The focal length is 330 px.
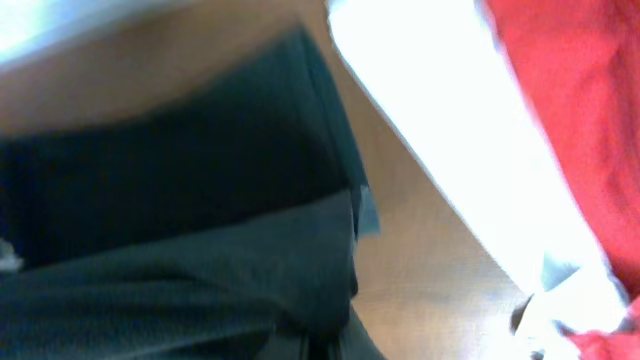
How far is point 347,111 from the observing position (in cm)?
34.8

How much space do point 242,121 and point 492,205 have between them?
27.9 cm

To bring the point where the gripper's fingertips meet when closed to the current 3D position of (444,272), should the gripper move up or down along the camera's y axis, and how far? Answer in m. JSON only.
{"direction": "down", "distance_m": 0.058}

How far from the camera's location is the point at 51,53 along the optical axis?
0.445 m

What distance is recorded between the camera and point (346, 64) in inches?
13.74

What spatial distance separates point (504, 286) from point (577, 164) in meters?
0.129

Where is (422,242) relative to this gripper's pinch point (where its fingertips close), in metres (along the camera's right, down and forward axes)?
(0.106, 0.029, 0.231)

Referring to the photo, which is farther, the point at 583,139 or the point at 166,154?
the point at 166,154

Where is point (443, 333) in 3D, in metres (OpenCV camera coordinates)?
(0.125, 0.153, 0.318)

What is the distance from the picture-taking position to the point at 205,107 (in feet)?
1.272

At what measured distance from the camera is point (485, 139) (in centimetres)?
31.0

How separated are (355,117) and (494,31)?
155 millimetres

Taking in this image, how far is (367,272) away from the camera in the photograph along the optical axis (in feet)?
1.106

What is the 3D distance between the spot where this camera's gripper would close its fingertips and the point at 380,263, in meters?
0.254

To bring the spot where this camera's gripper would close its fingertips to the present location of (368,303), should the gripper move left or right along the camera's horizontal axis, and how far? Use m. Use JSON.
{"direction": "right", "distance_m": 0.053}

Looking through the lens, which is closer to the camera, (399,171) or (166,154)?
(399,171)

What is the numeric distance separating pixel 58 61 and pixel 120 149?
0.164 metres

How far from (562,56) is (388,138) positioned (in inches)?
6.66

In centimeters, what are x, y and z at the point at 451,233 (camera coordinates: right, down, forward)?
(13.3, 5.4, 31.9)

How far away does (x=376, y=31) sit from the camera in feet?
1.105

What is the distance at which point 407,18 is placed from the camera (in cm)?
32.9

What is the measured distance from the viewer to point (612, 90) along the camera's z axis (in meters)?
0.280

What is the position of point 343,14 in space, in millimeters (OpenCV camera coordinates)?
(28, -176, 345)

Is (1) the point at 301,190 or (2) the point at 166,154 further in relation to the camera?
(2) the point at 166,154

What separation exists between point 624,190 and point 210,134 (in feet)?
1.343
